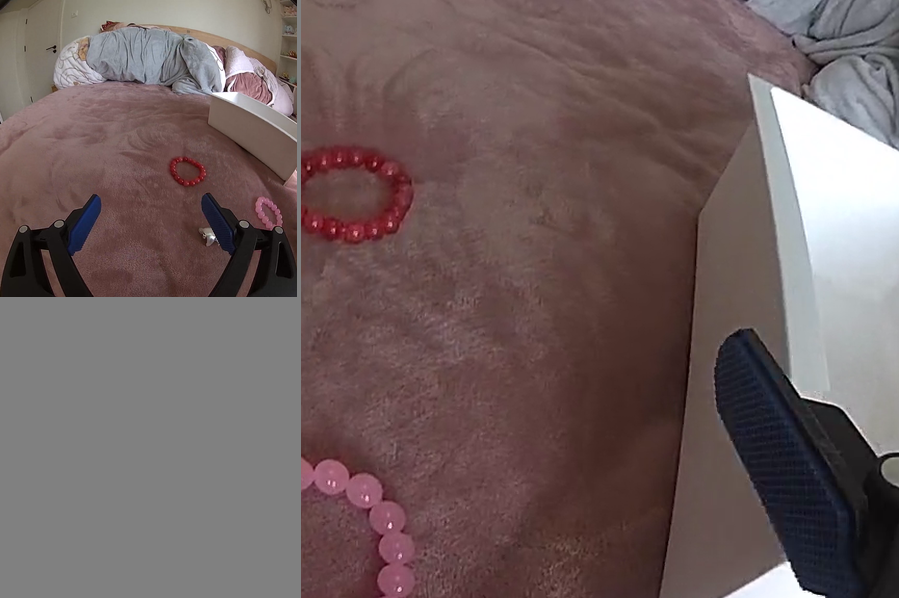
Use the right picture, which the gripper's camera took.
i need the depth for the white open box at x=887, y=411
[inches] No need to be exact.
14 in
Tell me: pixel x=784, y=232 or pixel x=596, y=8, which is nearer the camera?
Pixel x=784, y=232
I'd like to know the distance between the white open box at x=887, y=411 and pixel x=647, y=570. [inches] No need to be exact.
8 in
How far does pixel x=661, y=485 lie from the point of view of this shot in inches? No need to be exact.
10 in
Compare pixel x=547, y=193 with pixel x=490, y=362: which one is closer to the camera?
Pixel x=490, y=362
